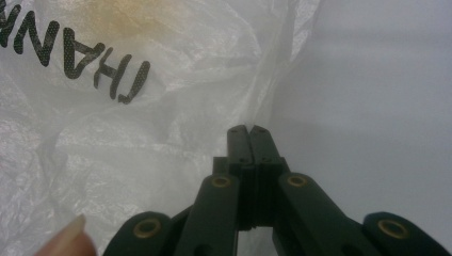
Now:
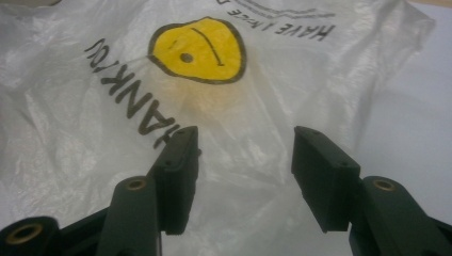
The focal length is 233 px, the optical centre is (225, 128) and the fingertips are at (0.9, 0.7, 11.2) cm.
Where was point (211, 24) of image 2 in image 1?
out of view
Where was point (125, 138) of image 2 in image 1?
[56, 91]
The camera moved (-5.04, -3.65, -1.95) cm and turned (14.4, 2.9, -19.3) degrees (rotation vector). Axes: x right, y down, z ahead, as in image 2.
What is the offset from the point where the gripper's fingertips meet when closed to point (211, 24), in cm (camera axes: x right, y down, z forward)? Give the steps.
Match in image 1: out of view, so can't triangulate
Depth ≈ 25.6 cm
Right of the camera = (x - centre x) * depth / focal length = (211 - 225) * 25.6 / 233 = -1.5 cm
Down from the camera = (y - centre y) * depth / focal length = (24 - 128) * 25.6 / 233 = -11.4 cm
Offset = (right, down, depth) - fingertips = (-1.5, -11.4, 25.6) - (0.9, 0.7, 11.2) = (-2.4, -12.1, 14.4) cm
Is that point where the fingertips would close? no
